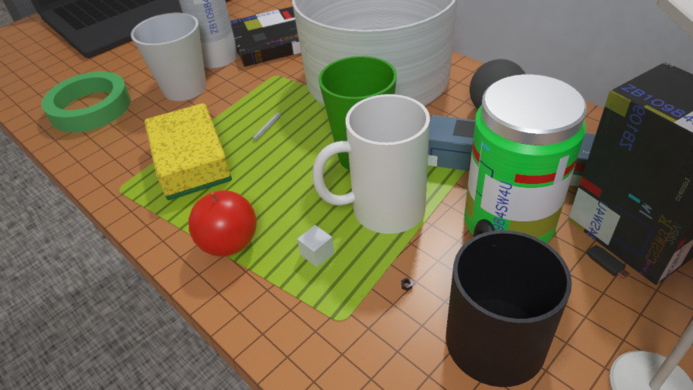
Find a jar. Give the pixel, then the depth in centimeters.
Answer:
(524, 154), 40.6 centimeters

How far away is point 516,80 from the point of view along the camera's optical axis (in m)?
0.44

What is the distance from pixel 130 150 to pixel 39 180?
1.37 metres

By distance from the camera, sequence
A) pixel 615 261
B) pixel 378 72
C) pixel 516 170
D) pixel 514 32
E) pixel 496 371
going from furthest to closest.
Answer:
pixel 514 32, pixel 378 72, pixel 615 261, pixel 516 170, pixel 496 371

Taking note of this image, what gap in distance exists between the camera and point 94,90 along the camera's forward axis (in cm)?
74.1

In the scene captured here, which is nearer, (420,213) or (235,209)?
(235,209)

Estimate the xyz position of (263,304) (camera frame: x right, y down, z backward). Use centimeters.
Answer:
(-7.4, 9.7, -47.2)

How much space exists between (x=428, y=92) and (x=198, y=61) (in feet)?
0.98

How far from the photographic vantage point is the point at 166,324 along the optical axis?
1.34 meters

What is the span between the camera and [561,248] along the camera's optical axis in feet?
1.61

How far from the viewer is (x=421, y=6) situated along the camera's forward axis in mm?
729

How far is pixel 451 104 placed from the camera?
665 mm

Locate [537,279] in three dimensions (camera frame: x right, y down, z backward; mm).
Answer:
(147, 65, -409)

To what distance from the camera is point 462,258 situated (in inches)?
15.42

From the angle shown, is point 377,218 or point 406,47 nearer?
point 377,218

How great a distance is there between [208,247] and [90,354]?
1.01m

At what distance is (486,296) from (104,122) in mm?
519

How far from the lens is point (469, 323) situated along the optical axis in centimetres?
36.8

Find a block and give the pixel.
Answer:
(315, 245)

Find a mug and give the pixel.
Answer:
[506,290]
